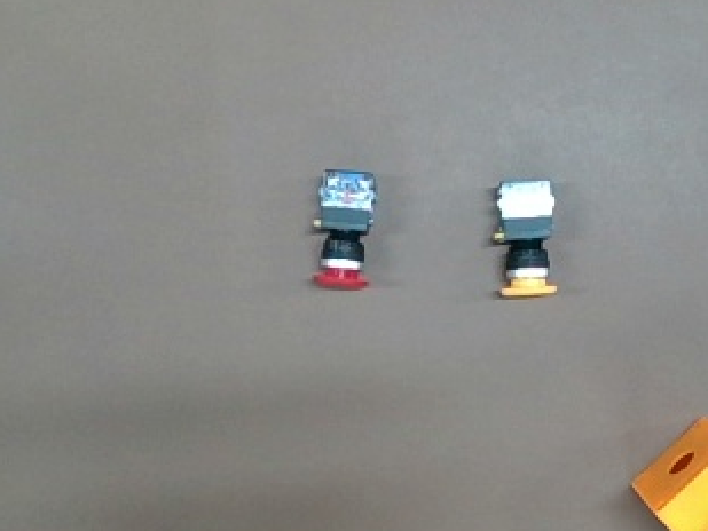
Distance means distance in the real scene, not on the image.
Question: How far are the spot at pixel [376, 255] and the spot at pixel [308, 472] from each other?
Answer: Around 6.5 inches.

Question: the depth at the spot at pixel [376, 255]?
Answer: Close to 24.8 inches.

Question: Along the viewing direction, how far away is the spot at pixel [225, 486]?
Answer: Its depth is about 25.3 inches.

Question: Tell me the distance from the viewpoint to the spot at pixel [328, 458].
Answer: That's 25.1 inches.

